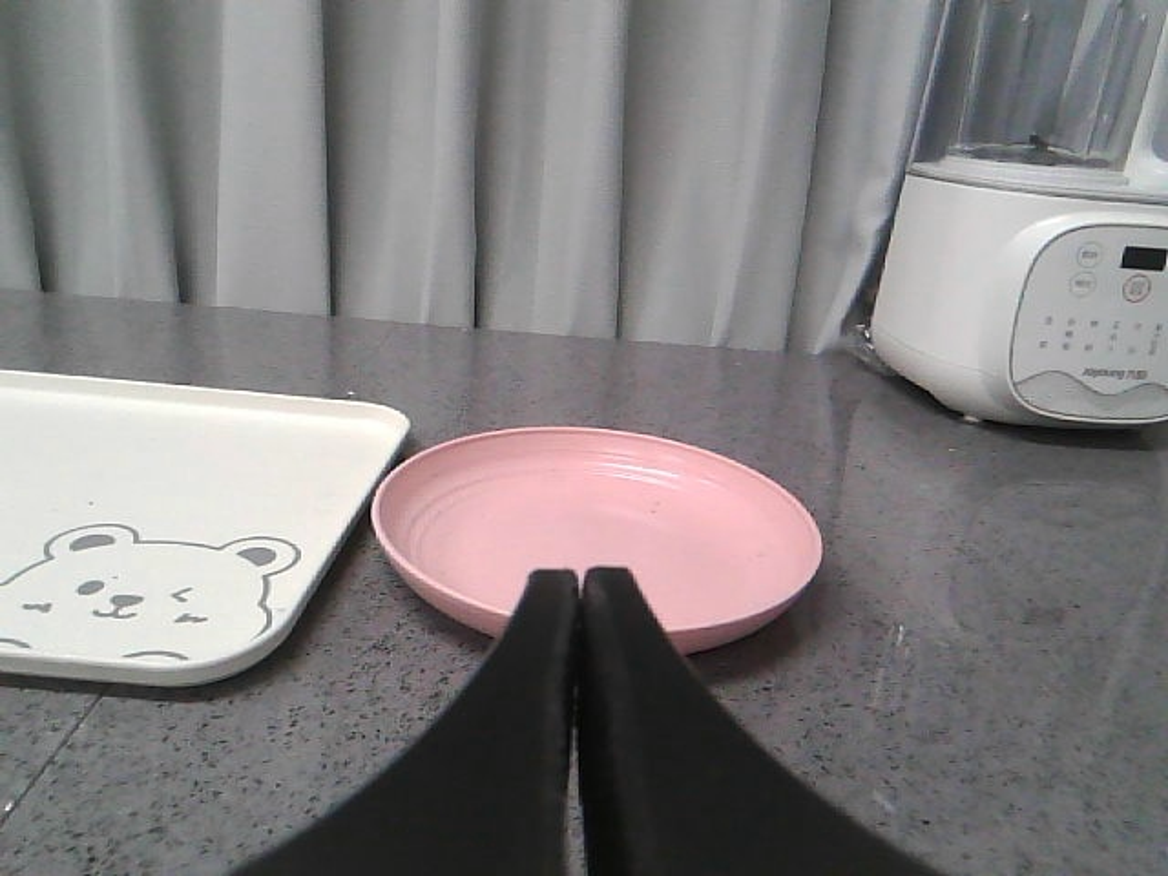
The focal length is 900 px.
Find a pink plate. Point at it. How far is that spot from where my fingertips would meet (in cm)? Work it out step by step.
Where the fingertips would meet: pixel (583, 633), depth ~ 12.0 cm
Pink plate: pixel (719, 546), depth ~ 42.4 cm
Ahead = object depth - fingertip depth = 42.4 - 12.0 = 30.4 cm
Right of the fingertips ~ 6.4 cm
Down from the fingertips ~ 3.5 cm
Straight-line distance = sqrt(ahead**2 + right**2 + down**2) = sqrt(30.4**2 + 6.4**2 + 3.5**2) = 31.3 cm
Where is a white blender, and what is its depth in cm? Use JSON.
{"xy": [1024, 292], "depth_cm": 58.9}
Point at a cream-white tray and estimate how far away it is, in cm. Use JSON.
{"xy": [176, 519], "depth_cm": 41.4}
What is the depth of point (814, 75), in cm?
74.7
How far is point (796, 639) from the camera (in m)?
0.37
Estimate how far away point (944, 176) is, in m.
0.65
